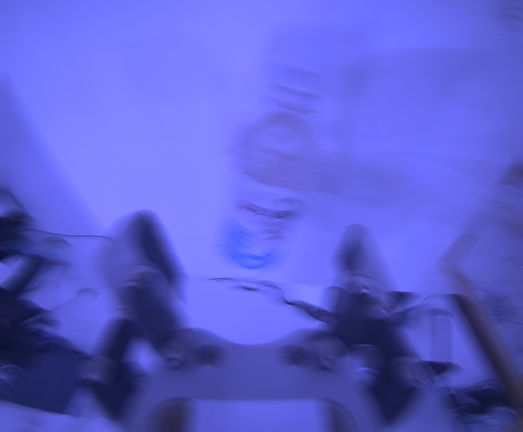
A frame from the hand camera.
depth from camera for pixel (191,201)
22 centimeters
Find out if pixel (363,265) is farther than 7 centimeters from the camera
Yep
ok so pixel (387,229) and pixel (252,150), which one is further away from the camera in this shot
Pixel (387,229)
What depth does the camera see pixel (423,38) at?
11 centimeters
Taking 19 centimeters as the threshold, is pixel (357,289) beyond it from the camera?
Nope
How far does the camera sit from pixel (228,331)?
210 centimeters
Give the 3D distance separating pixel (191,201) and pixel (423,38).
23 centimeters
